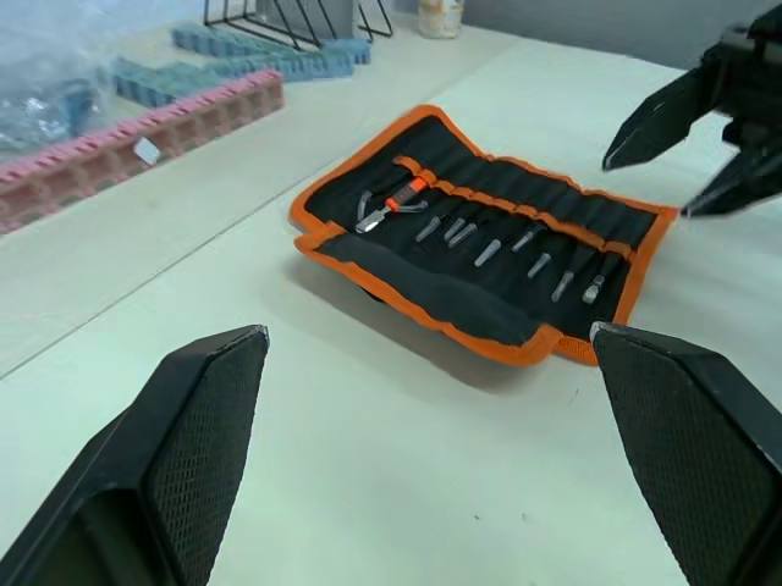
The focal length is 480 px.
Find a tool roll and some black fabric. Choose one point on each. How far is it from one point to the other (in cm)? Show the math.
Tool roll: at (506, 256), depth ≈ 28.5 cm
Black fabric: at (497, 283), depth ≈ 26.7 cm
Difference in the image plane ≈ 1.8 cm
Depth difference = 28.5 - 26.7 = 1.8 cm
Distance = √(difference in the image plane² + depth difference²) = √(1.8² + 1.8²) = 2.5 cm
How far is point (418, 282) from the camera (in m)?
0.256
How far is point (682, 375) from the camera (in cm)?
7.2
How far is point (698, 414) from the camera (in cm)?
6.8
